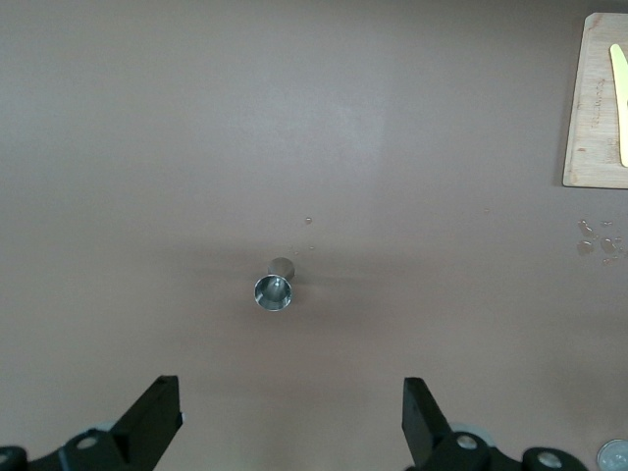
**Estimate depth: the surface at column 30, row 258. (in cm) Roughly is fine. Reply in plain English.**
I'd estimate 58 cm.

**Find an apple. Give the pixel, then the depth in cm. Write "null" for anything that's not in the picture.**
null

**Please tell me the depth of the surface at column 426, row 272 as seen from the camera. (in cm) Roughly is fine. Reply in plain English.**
Its depth is about 59 cm.

